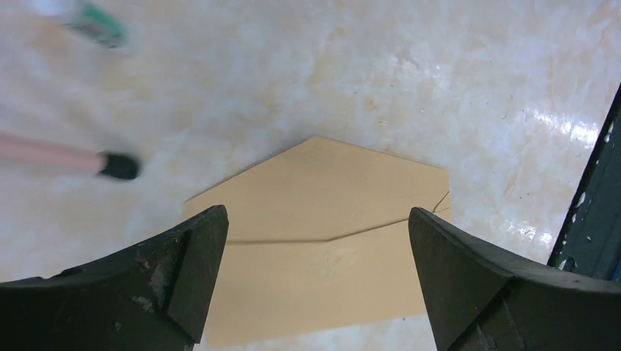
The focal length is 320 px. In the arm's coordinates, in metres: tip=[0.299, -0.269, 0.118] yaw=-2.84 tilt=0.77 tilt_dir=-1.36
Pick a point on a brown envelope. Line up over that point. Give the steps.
Brown envelope: at (318, 273)
Going straight down, the gripper lands at: (304, 185)
Error right in the picture ≈ 0.011 m
Error up in the picture ≈ -0.076 m
Picture right, in the arm's axes = (cos(yaw), sin(yaw)) = (cos(-2.84), sin(-2.84)) = (-0.955, -0.297)
Picture up, in the arm's axes = (-sin(yaw), cos(yaw)) = (0.297, -0.955)
Move = error right × picture right + error up × picture up = 0.011 × (-0.955, -0.297) + (-0.076) × (0.297, -0.955) = (-0.033, 0.069) m
New position = tip + move = (0.299, -0.269) + (-0.033, 0.069) = (0.266, -0.200) m
Distance to move = √((-0.033)² + 0.069²) = 0.076 m
Lined up to begin with (within 0.02 m)? 0.076 ≥ 0.02, so no
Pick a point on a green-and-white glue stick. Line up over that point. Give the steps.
Green-and-white glue stick: at (102, 34)
Going straight down, the gripper lands at: (304, 185)
Error right in the picture ≈ -0.125 m
Error up in the picture ≈ 0.100 m
Picture right, in the arm's axes = (cos(yaw), sin(yaw)) = (cos(-2.84), sin(-2.84)) = (-0.955, -0.297)
Picture up, in the arm's axes = (-sin(yaw), cos(yaw)) = (0.297, -0.955)
Move = error right × picture right + error up × picture up = -0.125 × (-0.955, -0.297) + 0.100 × (0.297, -0.955) = (0.149, -0.058) m
New position = tip + move = (0.299, -0.269) + (0.149, -0.058) = (0.448, -0.327) m
Distance to move = √(0.149² + (-0.058)²) = 0.160 m
Lined up to begin with (within 0.02 m)? 0.160 ≥ 0.02, so no
